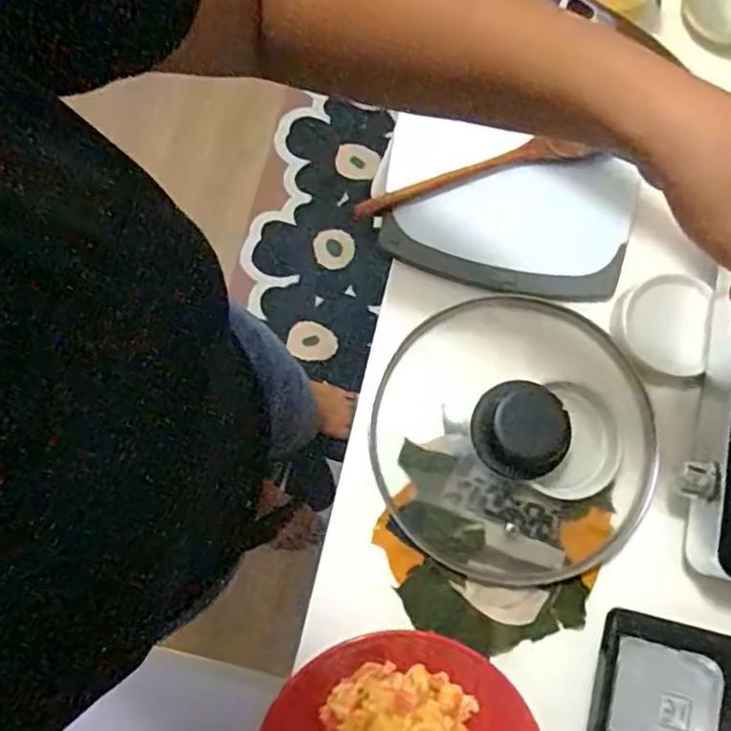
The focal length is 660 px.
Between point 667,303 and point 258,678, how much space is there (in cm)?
105.2

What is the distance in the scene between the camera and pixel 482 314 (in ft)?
1.667

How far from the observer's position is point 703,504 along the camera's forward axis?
0.434 m

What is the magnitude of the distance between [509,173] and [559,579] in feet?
1.001

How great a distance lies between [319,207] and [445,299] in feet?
3.325

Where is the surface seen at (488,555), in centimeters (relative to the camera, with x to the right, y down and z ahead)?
(8.5, 13.1, 45.7)

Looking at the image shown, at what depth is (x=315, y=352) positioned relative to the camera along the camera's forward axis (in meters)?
1.383

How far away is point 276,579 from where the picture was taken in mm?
1250

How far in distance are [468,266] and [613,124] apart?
9.77 inches

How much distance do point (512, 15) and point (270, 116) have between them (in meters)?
1.322

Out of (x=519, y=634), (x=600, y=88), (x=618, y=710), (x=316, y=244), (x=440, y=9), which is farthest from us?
(x=316, y=244)

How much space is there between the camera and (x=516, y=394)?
43.6 cm

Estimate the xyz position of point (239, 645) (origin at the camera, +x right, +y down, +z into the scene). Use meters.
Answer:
(-0.233, 0.518, 1.224)

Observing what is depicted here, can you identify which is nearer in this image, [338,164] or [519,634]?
[519,634]

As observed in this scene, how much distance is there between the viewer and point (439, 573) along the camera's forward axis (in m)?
0.460

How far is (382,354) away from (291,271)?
0.947 meters

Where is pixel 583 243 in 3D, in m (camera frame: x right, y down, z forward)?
(0.165, -0.092, 0.501)

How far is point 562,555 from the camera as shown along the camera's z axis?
460 mm

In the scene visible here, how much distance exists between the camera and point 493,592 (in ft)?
1.491

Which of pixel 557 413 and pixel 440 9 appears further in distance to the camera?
pixel 557 413

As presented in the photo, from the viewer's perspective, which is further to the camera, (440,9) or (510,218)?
(510,218)

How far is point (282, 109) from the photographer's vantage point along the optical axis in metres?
1.487

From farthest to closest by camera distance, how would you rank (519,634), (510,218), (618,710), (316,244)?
(316,244) → (510,218) → (519,634) → (618,710)
